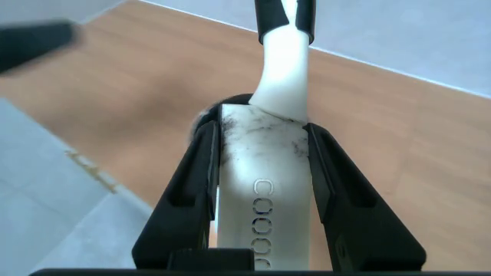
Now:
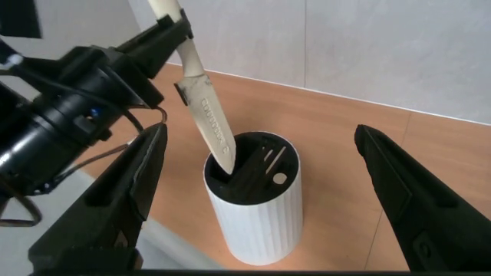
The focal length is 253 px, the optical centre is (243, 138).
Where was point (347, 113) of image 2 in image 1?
[354, 78]
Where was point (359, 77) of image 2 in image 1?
[373, 36]
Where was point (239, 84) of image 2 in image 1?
[231, 36]
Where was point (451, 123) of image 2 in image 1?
[468, 97]
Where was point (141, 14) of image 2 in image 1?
out of view
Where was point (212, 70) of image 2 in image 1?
[200, 18]
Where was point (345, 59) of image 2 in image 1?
[361, 13]
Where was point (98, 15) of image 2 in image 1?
out of view
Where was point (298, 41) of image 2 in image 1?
out of view
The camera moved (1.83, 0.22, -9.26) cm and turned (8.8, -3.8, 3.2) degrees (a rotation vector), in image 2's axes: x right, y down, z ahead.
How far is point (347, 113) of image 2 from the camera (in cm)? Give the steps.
Match in image 1: (354, 78)
Lens distortion: small
Corrected for the turn = (354, 78) rotated by (-8.8, 3.8, -3.2) degrees = (369, 110)
Parallax in x = 369 - 347 = 22 px
Pixels from centre = 369 - 243 = 126 px
Depth = (focal length · move right - pixels from centre · move ahead) / parallax = (253 · 1.83 - 126 · (-9.26)) / 22 = (462.99 - (-1166.76)) / 22 = 1629.75 / 22 = 74.1 cm
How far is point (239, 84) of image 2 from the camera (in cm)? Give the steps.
Match in image 1: (231, 36)
Lens distortion: small
Corrected for the turn = (231, 36) rotated by (-8.8, 3.8, -3.2) degrees = (244, 79)
Parallax in x = 244 - 239 = 5 px, too small to triangulate
Estimated depth ≈ 95.6 cm
